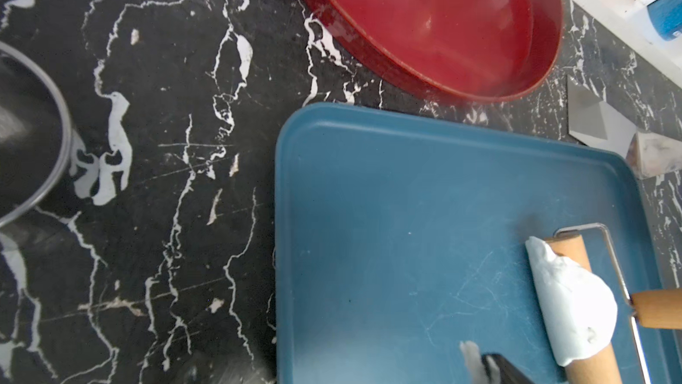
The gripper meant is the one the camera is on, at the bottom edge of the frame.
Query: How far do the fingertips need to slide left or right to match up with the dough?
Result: Right: 6.3 inches
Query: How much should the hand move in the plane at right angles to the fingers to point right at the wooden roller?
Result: Right: 6.9 inches and down: 3.9 inches
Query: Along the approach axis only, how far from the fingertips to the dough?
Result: Roughly 3.6 inches
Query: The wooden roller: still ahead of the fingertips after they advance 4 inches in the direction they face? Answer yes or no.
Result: No
